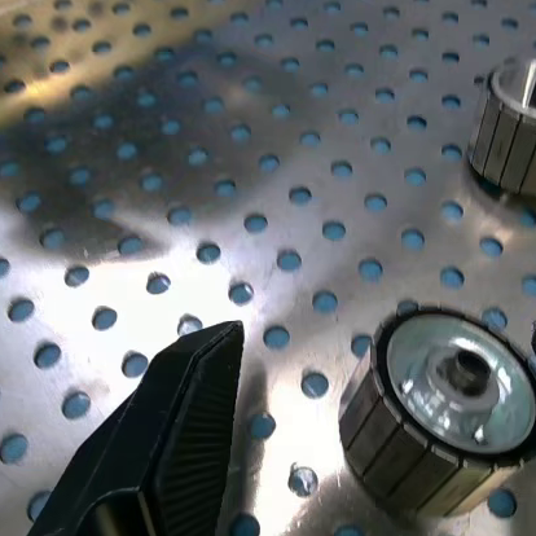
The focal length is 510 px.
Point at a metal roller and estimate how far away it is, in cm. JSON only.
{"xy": [444, 414], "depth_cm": 8.7}
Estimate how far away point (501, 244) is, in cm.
14.1
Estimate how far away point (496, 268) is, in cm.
13.6
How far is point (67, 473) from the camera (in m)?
0.061
